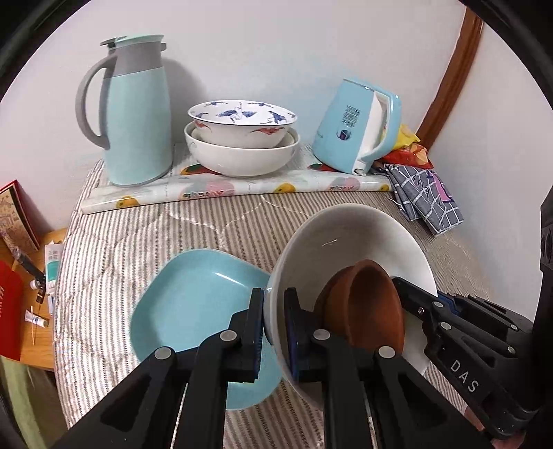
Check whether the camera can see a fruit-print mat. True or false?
true
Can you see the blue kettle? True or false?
true
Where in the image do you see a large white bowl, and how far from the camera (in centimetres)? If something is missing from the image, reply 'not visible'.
<349, 235>, 14 cm
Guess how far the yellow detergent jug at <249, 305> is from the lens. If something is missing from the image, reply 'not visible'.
not visible
